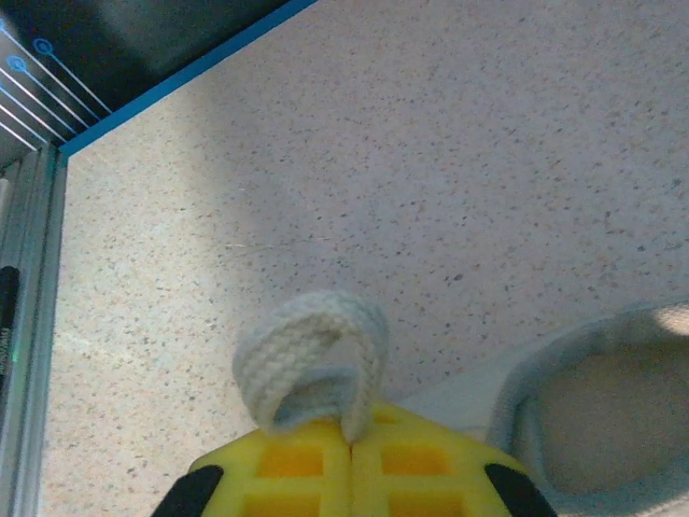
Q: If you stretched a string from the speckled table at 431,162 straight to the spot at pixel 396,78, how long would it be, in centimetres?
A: About 10.6 centimetres
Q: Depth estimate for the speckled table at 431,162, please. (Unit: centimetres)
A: About 29.2 centimetres
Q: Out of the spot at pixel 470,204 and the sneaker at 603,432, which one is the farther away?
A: The spot at pixel 470,204
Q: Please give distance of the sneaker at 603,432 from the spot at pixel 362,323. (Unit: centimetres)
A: About 17.1 centimetres
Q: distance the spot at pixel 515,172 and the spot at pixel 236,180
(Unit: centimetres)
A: About 22.2 centimetres
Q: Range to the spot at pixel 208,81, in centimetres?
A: About 46.8 centimetres
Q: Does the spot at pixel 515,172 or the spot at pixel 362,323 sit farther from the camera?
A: The spot at pixel 515,172
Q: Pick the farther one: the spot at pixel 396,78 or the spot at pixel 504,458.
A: The spot at pixel 396,78
